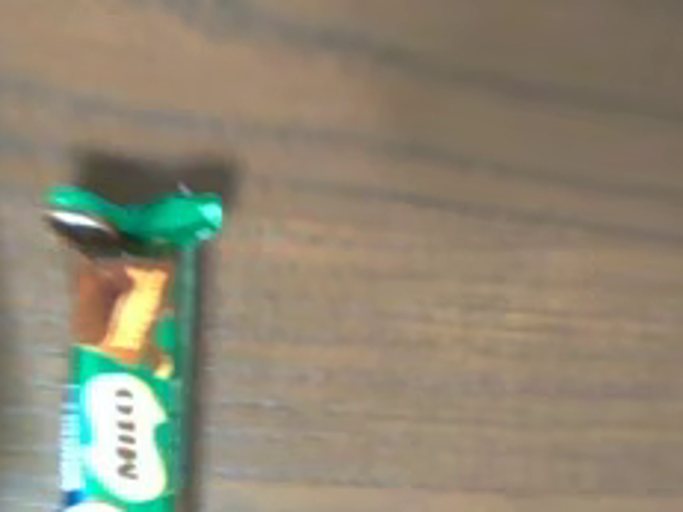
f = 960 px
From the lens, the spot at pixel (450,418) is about 9 inches away.
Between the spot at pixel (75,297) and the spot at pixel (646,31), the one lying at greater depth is the spot at pixel (646,31).
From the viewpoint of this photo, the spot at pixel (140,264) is 8 inches away.
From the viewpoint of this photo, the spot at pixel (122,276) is 8 inches away.
